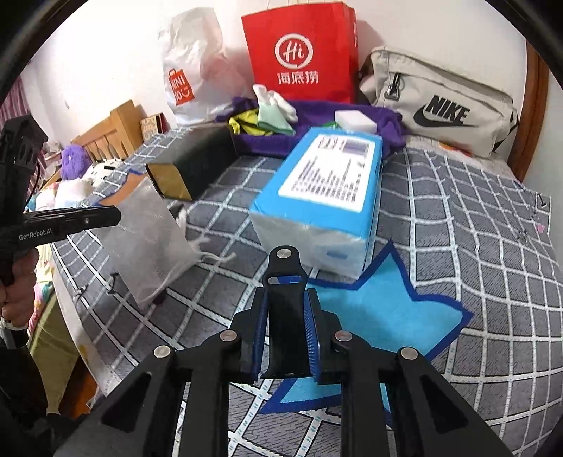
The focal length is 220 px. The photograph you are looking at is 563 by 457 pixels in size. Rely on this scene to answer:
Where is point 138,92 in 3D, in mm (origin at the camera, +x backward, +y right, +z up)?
(-641, -675, 672)

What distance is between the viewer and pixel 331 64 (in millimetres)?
323

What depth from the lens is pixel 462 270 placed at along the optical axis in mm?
143

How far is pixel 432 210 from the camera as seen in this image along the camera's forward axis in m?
0.200

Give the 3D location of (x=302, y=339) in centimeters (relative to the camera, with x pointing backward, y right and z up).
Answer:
(-10.3, 0.9, -5.1)

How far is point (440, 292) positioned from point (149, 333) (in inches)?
9.92

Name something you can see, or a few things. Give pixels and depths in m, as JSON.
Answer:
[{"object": "black watch strap", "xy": [285, 299], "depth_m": 0.115}, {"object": "Nike bag", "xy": [443, 102], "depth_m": 0.261}]

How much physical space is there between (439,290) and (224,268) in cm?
18.7

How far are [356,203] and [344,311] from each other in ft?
0.261

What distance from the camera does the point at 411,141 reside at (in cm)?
32.2

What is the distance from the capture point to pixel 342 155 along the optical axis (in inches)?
7.35

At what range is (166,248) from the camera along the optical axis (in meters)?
0.186

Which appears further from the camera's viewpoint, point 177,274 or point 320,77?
point 320,77

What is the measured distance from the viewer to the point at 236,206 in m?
0.245

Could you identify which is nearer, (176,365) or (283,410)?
(176,365)

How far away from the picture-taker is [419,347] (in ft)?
0.385

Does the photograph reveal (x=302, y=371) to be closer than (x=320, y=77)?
Yes

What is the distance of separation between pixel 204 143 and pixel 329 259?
220 mm
